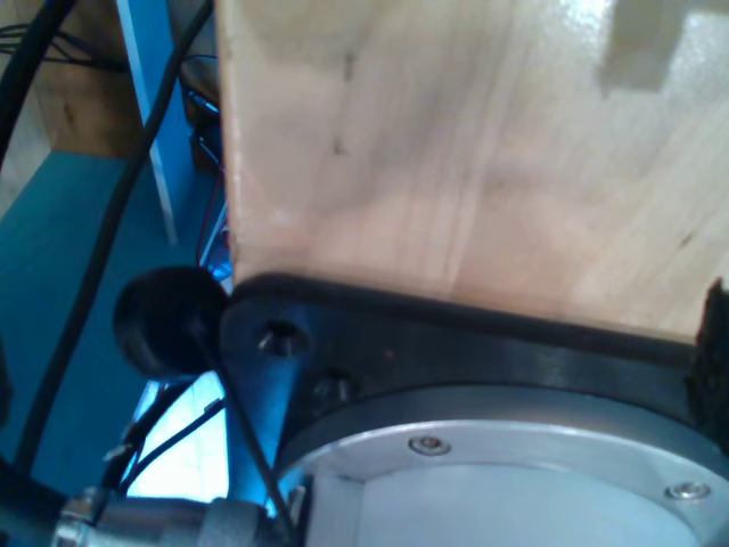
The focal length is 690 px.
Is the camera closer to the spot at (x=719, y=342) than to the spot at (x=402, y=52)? no
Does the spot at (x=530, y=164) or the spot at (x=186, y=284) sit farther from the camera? the spot at (x=186, y=284)
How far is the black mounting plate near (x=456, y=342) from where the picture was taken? 125 millimeters
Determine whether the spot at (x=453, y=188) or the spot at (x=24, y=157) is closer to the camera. the spot at (x=453, y=188)
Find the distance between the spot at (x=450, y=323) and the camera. 123 millimeters
